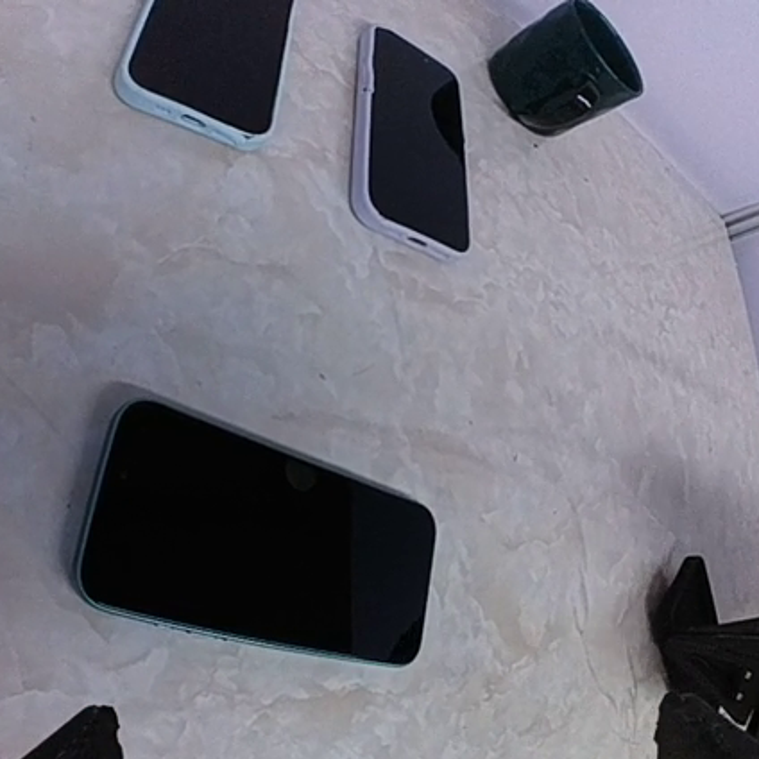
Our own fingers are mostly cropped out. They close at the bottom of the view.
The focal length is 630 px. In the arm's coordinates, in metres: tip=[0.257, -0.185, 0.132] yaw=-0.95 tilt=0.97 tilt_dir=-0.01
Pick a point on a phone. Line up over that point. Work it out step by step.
Phone: at (222, 536)
Where the gripper would land: (136, 670)
Gap right in the picture ≈ 0.027 m
Gap up in the picture ≈ 0.047 m
Picture right, in the arm's axes = (cos(yaw), sin(yaw)) = (cos(-0.95), sin(-0.95)) = (0.582, -0.813)
Picture up, in the arm's axes = (-sin(yaw), cos(yaw)) = (0.813, 0.582)
Move = gap right × picture right + gap up × picture up = 0.027 × (0.582, -0.813) + 0.047 × (0.813, 0.582) = (0.054, 0.005) m
Target = tip + move = (0.257, -0.185) + (0.054, 0.005) = (0.311, -0.180) m
Distance to move = √(0.054² + 0.005²) = 0.054 m
Lined up already (within 0.02 m)? 0.054 ≥ 0.02, so no
